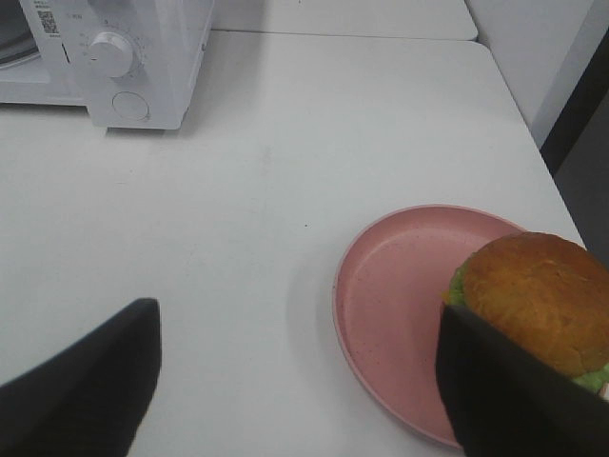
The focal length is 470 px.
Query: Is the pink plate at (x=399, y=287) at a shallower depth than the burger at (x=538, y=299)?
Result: no
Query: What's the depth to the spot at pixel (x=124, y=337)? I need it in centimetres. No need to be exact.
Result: 9 centimetres
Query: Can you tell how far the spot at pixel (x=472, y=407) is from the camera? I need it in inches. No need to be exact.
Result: 4 inches
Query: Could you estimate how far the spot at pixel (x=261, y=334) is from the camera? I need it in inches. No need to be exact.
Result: 15 inches
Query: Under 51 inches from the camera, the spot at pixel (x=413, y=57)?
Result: yes
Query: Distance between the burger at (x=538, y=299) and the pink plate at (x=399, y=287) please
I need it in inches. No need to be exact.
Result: 5 inches
